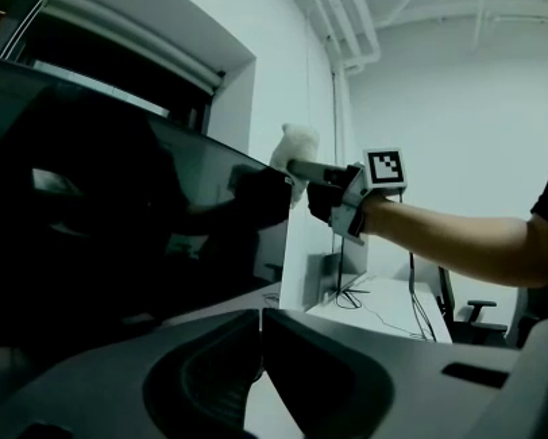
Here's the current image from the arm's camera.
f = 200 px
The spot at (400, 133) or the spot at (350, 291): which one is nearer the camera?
the spot at (350, 291)
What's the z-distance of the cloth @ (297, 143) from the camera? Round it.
~34 centimetres
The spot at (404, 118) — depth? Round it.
~152 centimetres
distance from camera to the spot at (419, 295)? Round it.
~115 centimetres
